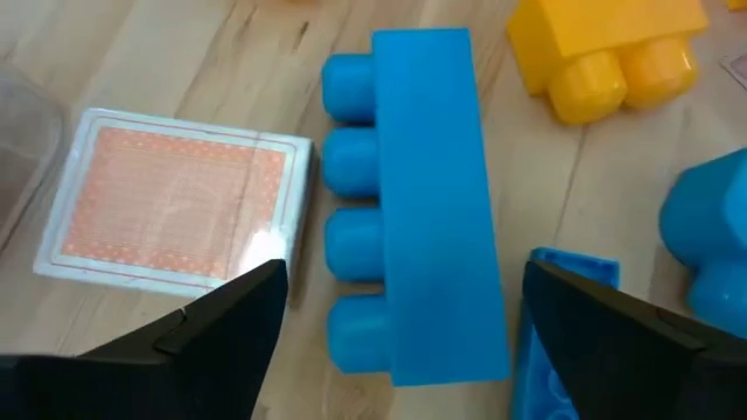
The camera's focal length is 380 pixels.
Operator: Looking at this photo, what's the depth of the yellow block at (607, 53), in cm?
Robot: The yellow block at (607, 53) sits about 14.8 centimetres away.
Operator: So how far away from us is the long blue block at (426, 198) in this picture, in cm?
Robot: That's 13.2 centimetres.
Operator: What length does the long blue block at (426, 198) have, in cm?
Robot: I'd guess 12.7 centimetres.
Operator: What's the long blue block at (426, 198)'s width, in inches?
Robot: Roughly 2.2 inches.
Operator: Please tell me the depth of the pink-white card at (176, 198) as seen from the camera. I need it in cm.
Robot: 14.0 centimetres or so.
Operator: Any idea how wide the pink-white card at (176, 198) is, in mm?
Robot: Looks like 65 millimetres.
